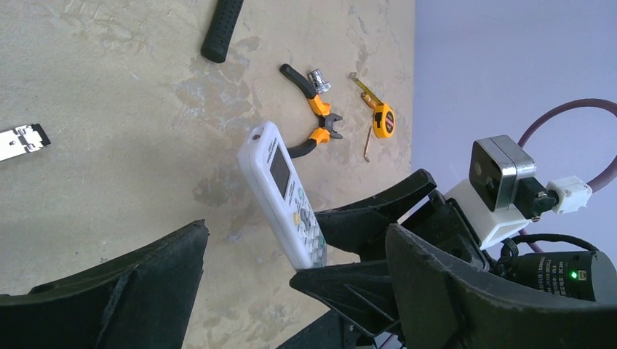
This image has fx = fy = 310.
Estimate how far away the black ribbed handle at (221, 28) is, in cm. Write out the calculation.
Real size ≈ 1.8 cm
Edges: (210, 25), (232, 32)
Size in the image = √((232 - 210)² + (32 - 25)²) = 23 px
Depth = focal length · real size / size in the image = 310 · 1.8 / 23 = 24.3 cm
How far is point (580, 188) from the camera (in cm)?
18.9
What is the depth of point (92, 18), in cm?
19.4
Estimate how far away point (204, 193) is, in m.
0.268
